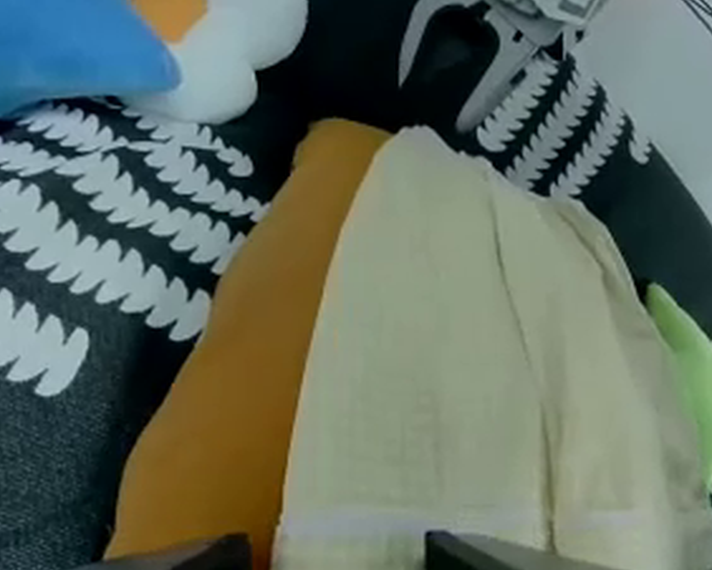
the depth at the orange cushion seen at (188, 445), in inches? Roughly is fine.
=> About 5 inches from the camera.
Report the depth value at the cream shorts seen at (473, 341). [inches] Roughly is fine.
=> Looks like 7 inches.
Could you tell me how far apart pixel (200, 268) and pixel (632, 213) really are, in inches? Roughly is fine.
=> Around 24 inches, point to point.
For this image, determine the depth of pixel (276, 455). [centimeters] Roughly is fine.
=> Looks like 13 centimeters.
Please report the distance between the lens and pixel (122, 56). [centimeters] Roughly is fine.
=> Its depth is about 26 centimeters.
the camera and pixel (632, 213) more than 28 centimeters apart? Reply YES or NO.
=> YES.
